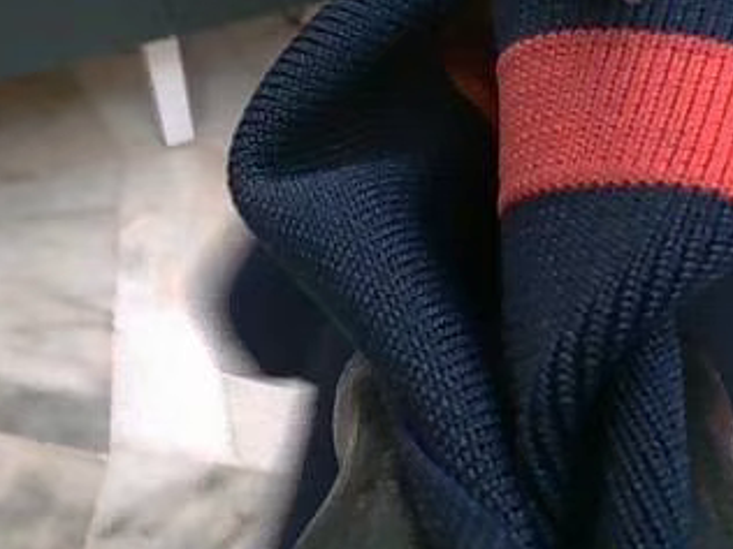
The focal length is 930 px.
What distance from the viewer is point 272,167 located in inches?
3.16

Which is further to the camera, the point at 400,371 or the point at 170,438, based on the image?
the point at 170,438

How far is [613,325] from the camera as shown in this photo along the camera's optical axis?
0.059 m

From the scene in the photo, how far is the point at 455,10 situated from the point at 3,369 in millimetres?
943

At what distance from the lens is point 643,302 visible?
0.059 meters

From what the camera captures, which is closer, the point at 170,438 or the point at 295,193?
the point at 295,193

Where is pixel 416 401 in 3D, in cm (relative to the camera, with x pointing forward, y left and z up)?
(6.3, -0.3, -0.9)

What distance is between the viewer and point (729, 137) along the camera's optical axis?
0.199 feet

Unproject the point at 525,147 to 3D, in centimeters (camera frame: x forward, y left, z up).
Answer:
(6.8, -1.2, 0.9)

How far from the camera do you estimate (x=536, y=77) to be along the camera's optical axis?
6.9 cm

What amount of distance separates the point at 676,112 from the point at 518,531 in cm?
3.0

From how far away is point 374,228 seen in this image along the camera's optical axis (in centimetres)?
7.2

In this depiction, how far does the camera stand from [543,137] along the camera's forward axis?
0.067 m

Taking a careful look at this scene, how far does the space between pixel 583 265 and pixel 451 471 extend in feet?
0.053

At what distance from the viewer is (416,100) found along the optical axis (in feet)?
0.263

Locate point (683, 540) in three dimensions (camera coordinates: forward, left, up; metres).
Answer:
(0.055, -0.019, -0.016)

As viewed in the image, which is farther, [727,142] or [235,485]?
[235,485]

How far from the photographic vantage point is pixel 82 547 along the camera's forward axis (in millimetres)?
807
